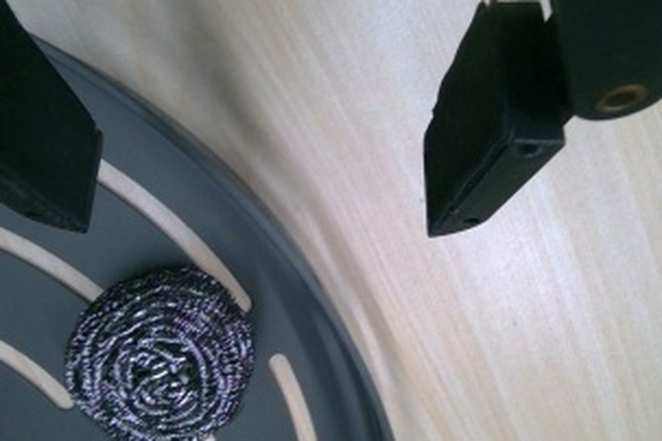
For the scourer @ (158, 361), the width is 6 centimetres.
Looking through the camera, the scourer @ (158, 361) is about 14 centimetres away.
